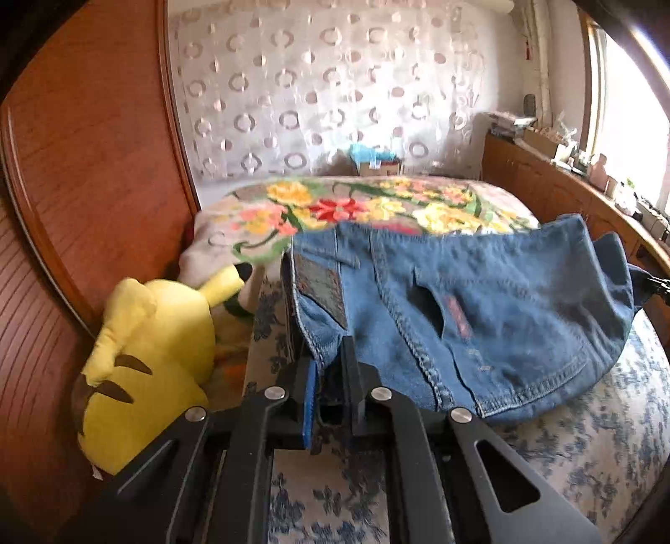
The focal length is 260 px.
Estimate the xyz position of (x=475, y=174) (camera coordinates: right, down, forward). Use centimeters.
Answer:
(122.6, -88.8, 177.0)

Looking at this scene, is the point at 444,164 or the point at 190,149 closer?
the point at 190,149

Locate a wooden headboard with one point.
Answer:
(83,168)

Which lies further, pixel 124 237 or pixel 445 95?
pixel 445 95

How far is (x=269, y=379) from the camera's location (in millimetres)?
194

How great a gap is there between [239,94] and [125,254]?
142.3 centimetres

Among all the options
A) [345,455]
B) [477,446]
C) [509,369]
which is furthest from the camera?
[345,455]

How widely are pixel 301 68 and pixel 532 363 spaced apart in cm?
183.1

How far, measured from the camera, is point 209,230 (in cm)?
73.6

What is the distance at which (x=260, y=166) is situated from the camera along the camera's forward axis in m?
1.678

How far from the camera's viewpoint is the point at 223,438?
6.2cm

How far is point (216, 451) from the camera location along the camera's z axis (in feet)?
0.198

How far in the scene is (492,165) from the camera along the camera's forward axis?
160.8cm

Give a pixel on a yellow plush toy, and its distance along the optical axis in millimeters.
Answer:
(155,360), 288 millimeters

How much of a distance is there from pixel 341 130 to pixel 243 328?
1.596m

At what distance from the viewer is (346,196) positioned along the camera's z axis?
1014 millimetres

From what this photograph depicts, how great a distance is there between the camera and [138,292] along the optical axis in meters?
0.310

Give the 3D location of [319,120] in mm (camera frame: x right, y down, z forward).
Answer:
(-58, -1080, 1507)

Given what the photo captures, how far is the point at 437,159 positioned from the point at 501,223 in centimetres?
107.8

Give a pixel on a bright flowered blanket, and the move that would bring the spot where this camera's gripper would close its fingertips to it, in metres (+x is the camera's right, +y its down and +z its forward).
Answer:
(377,204), offset (0.192, -0.331, 0.830)
